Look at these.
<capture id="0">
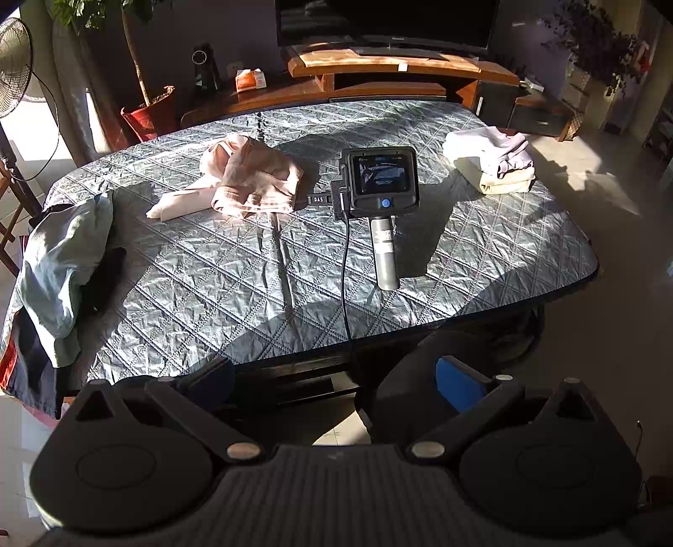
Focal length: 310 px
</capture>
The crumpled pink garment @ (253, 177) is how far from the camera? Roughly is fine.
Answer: Roughly 52 cm
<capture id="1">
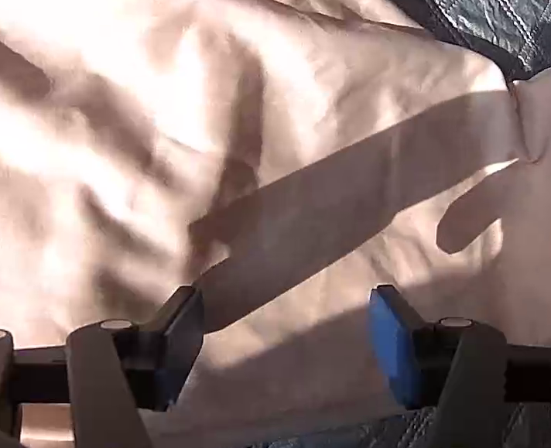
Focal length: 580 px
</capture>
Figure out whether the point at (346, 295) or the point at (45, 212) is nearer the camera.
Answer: The point at (45, 212)
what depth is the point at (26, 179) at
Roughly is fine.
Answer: Roughly 15 cm
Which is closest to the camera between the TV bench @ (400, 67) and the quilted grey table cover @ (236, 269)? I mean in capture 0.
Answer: The quilted grey table cover
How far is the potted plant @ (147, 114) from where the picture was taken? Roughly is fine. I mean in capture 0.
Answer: Roughly 94 cm
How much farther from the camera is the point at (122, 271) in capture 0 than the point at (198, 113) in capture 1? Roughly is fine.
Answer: 28 cm
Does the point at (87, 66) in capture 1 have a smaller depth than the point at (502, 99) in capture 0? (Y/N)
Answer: Y
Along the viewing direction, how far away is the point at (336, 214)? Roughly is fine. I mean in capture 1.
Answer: Roughly 18 cm
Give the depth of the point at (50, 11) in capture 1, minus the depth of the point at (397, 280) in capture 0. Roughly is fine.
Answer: -27 cm
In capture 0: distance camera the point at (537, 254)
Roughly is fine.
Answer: Roughly 48 cm
